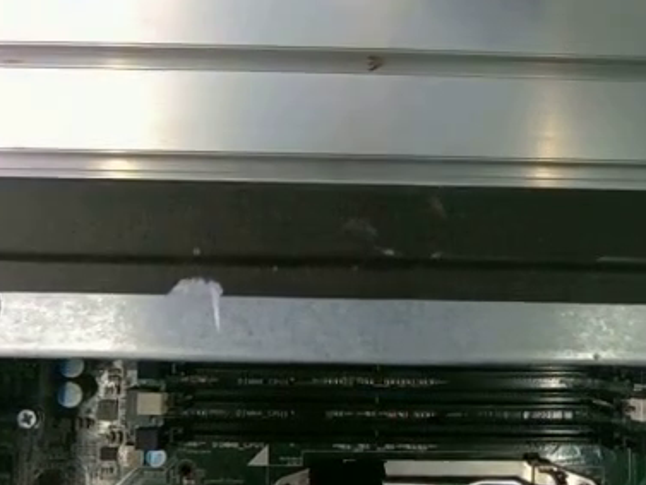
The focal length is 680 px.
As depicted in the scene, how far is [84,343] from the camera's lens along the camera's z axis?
0.07m

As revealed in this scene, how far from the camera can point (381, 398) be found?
217 millimetres

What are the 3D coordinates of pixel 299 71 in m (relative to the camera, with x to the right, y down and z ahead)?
(-0.009, -0.064, 0.254)

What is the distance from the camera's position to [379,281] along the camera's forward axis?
0.234 ft

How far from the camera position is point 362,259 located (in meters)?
0.07

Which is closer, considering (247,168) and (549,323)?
(549,323)

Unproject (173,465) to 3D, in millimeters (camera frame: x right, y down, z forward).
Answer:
(-47, 70, 213)

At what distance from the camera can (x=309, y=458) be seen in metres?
0.21

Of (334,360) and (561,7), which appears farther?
(561,7)

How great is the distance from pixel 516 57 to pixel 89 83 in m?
0.16

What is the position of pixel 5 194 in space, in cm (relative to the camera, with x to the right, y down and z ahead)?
(-3.3, -0.5, 6.9)

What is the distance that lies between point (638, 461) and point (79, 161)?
8.52 inches

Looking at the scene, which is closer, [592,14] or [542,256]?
[542,256]

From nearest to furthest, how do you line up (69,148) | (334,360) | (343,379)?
(334,360), (343,379), (69,148)

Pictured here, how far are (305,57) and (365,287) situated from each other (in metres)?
0.20

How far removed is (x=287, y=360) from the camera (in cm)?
7.0

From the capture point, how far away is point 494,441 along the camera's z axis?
0.22 meters

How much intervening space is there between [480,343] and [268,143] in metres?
0.19

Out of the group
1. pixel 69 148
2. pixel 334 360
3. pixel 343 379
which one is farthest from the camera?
pixel 69 148

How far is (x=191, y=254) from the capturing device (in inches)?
2.75

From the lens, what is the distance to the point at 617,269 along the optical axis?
72 mm
